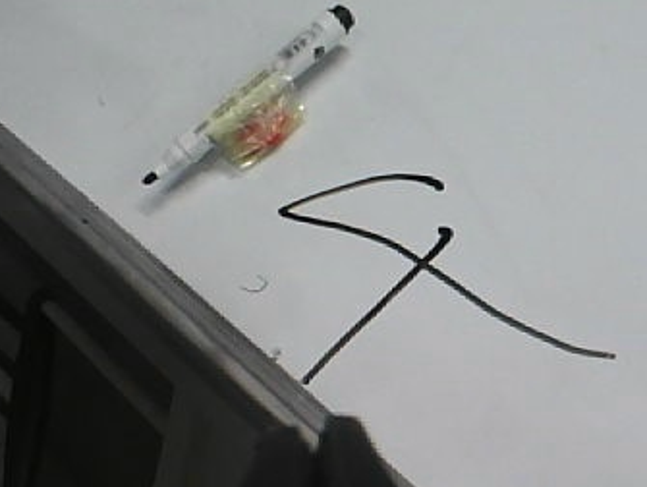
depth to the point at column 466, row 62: 17.8 inches
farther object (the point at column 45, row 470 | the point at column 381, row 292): the point at column 45, row 470
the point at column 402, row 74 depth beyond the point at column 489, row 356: 3.2 inches
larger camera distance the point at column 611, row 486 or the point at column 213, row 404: the point at column 213, row 404
